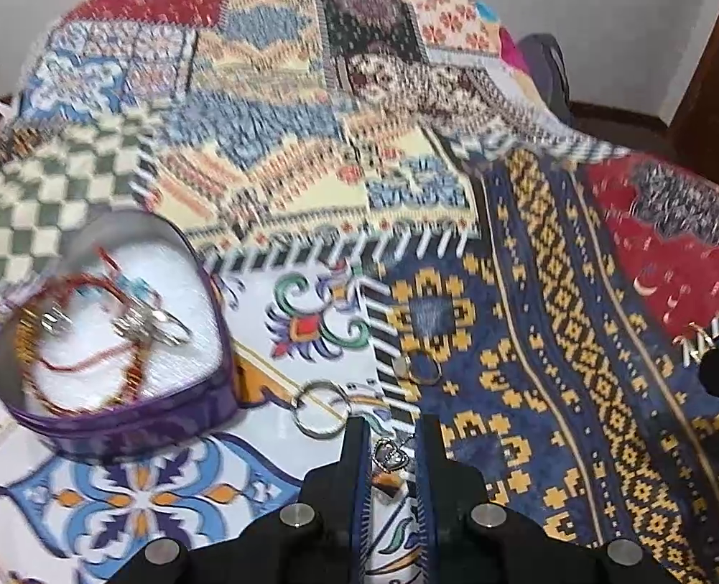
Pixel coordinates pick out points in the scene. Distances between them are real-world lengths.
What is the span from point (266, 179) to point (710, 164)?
201.8 centimetres

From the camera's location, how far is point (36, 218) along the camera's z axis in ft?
0.619

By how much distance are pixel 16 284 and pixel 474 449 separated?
23.2cm

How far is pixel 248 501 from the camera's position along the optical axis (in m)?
0.134

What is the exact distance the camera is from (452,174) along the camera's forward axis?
0.227 m

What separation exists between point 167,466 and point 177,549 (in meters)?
0.085

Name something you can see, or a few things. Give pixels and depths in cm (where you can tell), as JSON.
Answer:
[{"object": "silver ring", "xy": [322, 410]}, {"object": "purple heart-shaped box", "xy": [128, 426], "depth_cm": 12.5}, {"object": "patchwork bedspread", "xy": [574, 317], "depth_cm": 20.9}, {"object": "small gold ring", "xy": [427, 368]}, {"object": "small silver heart charm", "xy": [391, 455], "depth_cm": 15.3}]

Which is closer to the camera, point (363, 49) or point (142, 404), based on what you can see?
point (142, 404)

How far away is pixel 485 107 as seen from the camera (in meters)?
0.497

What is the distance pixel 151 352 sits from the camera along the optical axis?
146 millimetres

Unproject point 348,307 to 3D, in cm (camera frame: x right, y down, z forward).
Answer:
(-0.5, 0.7, 19.5)

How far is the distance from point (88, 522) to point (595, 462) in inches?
7.78

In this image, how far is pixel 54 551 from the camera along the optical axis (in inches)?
4.16

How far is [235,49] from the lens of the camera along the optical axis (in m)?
0.482

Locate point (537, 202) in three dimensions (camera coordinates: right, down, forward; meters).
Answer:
(0.099, -0.051, 0.230)

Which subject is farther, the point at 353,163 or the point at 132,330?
the point at 353,163

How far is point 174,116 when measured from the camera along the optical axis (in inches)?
9.81

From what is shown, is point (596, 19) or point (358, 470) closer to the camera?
point (358, 470)
